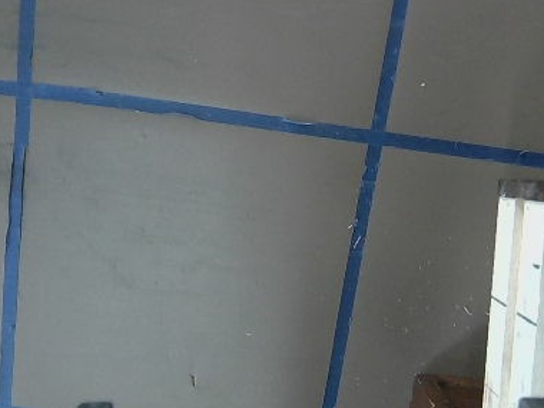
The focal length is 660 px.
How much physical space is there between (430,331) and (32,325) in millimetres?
283

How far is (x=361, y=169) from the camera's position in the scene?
0.457 m

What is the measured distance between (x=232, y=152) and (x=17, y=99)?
14.8 centimetres

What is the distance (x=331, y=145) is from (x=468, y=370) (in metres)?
0.191

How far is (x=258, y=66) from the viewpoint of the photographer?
448mm

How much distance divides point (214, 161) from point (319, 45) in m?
0.104

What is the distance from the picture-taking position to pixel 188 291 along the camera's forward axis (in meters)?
0.464

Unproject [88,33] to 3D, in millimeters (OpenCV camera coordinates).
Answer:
(-121, -112, 443)

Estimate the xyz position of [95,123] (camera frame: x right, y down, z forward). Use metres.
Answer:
(-0.119, -0.054, 0.450)

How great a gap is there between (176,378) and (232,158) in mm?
163

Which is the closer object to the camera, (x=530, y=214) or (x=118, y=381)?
(x=530, y=214)

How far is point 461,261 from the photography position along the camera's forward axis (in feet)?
1.529

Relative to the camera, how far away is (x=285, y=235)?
1.511ft

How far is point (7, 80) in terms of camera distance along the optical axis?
0.445 m

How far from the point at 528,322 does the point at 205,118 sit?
0.239 metres

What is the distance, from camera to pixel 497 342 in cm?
39.0

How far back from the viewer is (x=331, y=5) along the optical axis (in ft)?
1.458

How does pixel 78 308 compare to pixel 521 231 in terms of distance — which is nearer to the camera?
pixel 521 231

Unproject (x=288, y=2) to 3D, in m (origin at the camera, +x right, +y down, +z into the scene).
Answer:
(0.011, -0.131, 0.443)

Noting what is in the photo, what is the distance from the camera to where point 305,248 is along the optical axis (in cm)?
46.2
